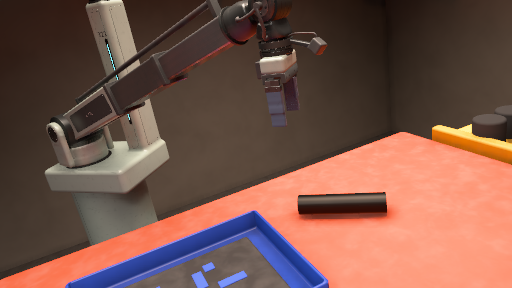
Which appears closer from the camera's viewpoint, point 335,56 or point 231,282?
point 231,282

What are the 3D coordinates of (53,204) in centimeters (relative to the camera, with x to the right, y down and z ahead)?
(-127.1, 38.0, 244.0)

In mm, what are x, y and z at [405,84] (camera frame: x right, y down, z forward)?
(1217, -485, 3165)

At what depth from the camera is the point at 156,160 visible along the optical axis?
1429 mm

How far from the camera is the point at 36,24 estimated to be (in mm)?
2158

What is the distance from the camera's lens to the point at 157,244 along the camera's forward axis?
3.337 ft

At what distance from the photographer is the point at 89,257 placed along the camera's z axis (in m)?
1.014

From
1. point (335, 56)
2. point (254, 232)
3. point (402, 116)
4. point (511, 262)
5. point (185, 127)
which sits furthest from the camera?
point (402, 116)

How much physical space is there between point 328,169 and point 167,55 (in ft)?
2.064

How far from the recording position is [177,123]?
2.640m

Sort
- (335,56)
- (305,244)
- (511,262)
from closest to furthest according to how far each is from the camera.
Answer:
1. (511,262)
2. (305,244)
3. (335,56)

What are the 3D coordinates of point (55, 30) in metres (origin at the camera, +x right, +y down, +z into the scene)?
(-1.136, -0.643, 2.203)

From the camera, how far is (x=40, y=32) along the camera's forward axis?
2.175m

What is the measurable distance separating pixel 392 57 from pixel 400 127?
606 millimetres

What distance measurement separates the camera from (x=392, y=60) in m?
3.217

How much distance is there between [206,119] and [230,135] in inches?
8.79

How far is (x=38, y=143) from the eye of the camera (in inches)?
91.16

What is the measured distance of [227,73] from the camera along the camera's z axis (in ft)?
8.851

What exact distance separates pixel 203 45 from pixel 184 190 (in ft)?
6.775

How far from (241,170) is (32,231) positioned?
4.686ft

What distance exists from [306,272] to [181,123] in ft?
6.584

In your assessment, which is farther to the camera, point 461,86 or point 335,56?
point 335,56

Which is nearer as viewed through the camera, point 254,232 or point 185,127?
point 254,232
